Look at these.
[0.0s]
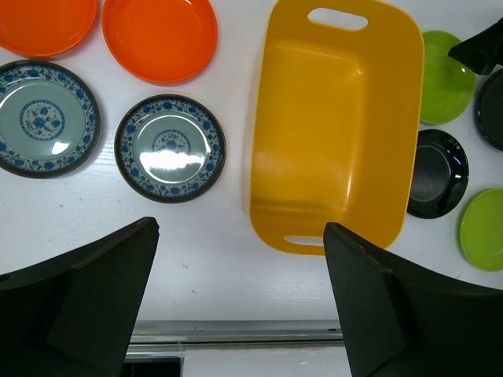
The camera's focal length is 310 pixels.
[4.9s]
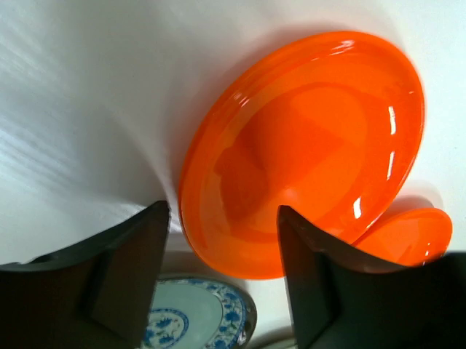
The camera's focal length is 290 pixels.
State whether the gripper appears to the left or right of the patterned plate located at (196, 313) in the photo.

right

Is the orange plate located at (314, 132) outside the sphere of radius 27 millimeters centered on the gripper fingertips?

Yes.

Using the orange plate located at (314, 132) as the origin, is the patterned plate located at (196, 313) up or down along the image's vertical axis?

down

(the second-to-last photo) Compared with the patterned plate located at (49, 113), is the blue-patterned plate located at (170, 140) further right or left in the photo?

right

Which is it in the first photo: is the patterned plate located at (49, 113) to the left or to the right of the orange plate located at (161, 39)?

left

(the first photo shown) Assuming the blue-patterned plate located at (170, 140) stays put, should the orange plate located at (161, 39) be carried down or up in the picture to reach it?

down

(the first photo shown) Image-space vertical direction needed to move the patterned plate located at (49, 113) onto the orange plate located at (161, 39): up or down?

up

